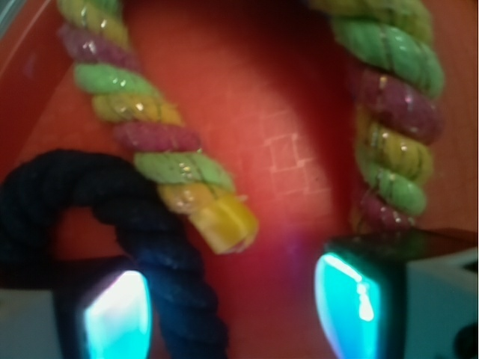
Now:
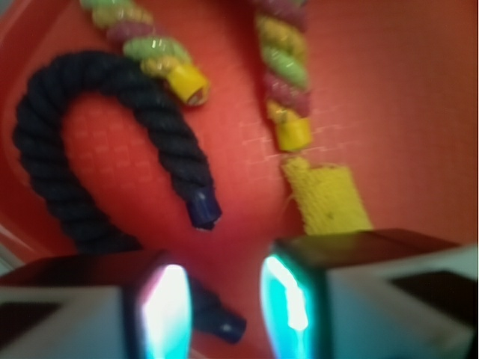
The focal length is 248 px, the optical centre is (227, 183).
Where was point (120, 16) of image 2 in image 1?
moved
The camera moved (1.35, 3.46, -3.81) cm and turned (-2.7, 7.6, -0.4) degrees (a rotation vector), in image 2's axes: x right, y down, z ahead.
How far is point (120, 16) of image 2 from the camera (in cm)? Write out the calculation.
Match in image 1: it moved, so can't triangulate
Depth by eye: about 9.8 cm
